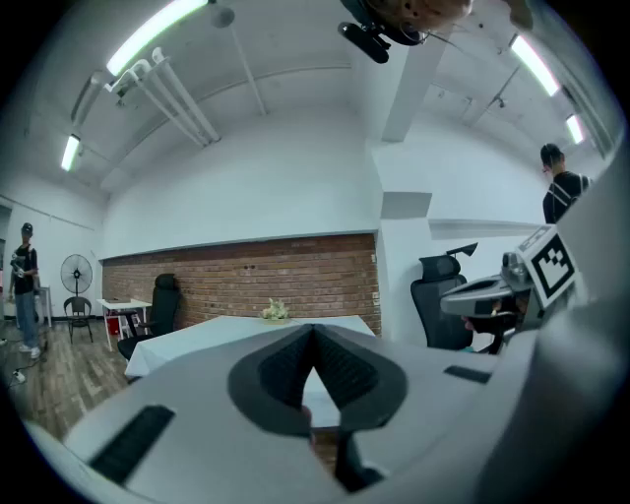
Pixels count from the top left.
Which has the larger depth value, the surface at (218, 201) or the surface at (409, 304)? The surface at (218, 201), by depth.
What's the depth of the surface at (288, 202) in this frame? It's roughly 1.18 m from the lens.
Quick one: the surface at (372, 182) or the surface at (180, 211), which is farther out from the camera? the surface at (180, 211)
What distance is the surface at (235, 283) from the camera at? The depth is 1.24 m.
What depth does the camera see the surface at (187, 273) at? Close to 1.30 m.
